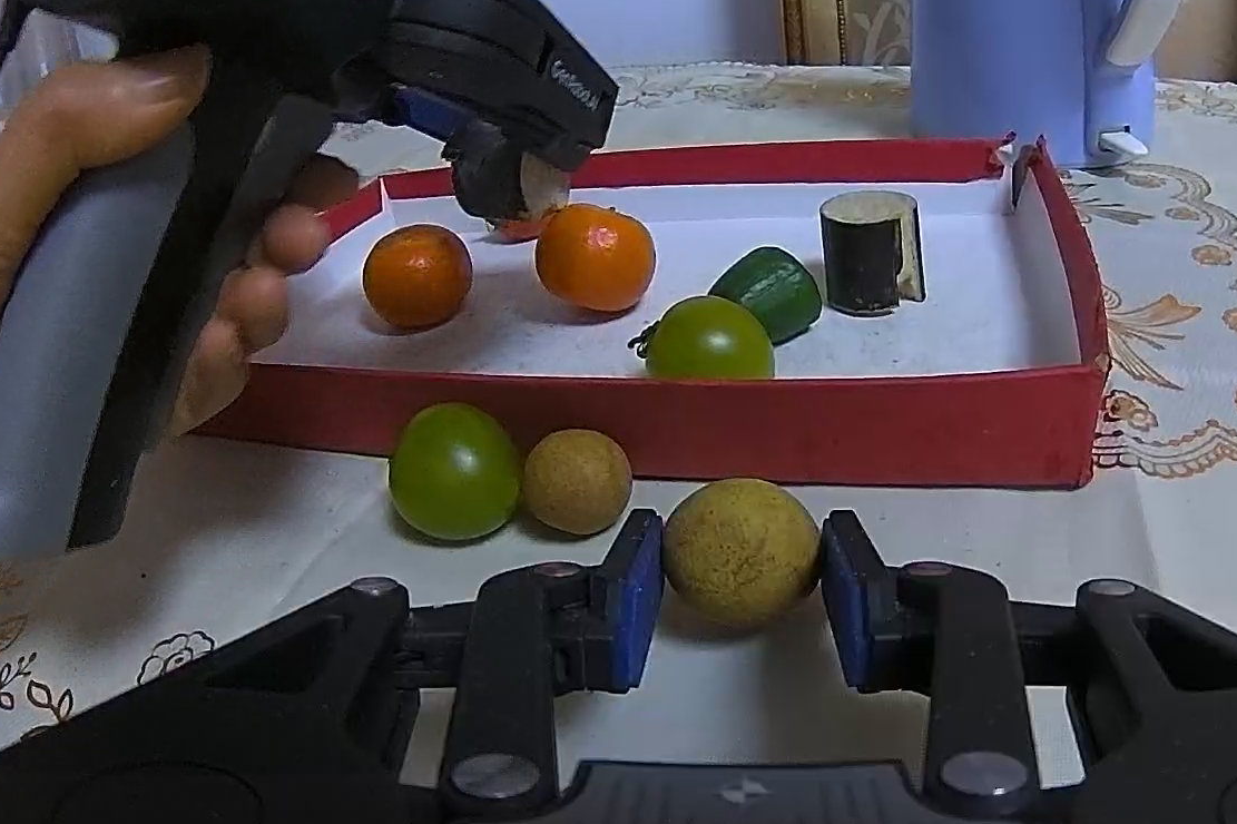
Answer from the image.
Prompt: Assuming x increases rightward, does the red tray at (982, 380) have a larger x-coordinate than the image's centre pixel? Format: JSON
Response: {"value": "yes"}

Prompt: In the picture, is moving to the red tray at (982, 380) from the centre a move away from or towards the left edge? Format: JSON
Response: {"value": "away from"}

